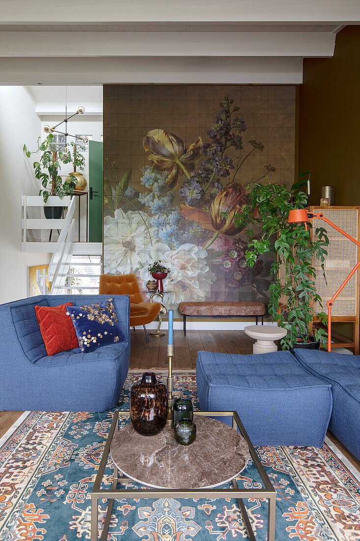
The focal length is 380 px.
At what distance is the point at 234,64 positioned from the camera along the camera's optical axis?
18.7ft

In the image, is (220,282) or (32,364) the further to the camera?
(220,282)

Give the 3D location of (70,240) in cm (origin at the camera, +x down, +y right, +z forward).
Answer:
(-58, -214, 756)

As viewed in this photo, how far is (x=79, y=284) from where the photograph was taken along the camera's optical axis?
8781 millimetres

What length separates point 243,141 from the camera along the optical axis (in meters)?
5.89

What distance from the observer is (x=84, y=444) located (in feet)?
7.68

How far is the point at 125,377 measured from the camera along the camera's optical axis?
332 centimetres

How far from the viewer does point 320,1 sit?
394cm

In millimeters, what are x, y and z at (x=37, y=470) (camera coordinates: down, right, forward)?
(1078, -772, 2076)

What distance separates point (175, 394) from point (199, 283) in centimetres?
300

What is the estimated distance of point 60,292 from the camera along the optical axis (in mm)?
7449

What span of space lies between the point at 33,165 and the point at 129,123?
7.66ft

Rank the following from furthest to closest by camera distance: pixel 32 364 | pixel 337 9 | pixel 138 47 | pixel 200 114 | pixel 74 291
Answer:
1. pixel 74 291
2. pixel 200 114
3. pixel 138 47
4. pixel 337 9
5. pixel 32 364

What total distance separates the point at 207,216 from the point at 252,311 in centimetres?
159

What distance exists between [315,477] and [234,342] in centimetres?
300

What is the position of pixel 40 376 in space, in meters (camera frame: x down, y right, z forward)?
(0.73, -0.96, 2.66)

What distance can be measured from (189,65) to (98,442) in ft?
17.3

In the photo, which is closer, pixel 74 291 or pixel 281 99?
pixel 281 99

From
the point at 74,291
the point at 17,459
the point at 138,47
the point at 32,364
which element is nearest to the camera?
the point at 17,459

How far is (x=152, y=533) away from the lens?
1631 millimetres

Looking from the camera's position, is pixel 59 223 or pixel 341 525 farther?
pixel 59 223

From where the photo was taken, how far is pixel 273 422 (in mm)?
2271

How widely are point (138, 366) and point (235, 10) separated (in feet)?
12.5
